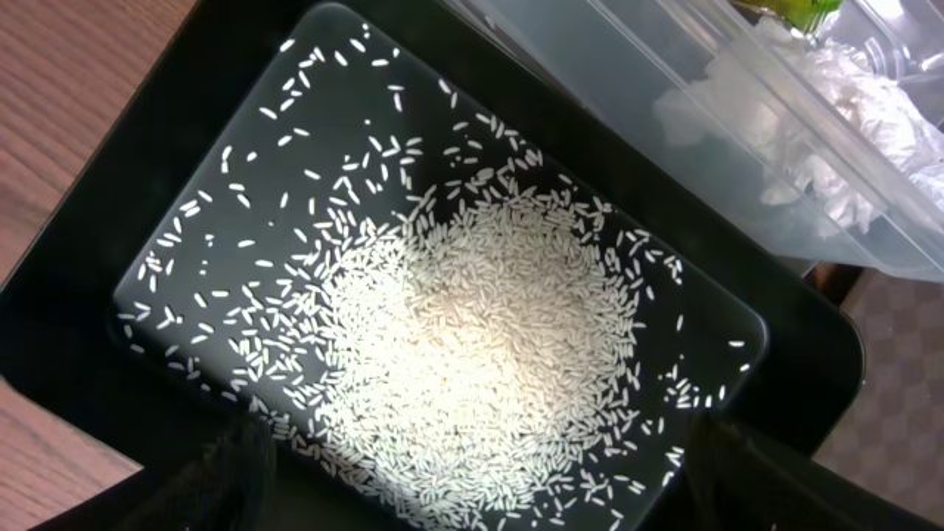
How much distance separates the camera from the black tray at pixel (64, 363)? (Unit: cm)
17

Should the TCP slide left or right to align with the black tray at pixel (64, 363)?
left

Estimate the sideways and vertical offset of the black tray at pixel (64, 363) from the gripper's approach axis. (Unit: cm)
15 left, 4 down

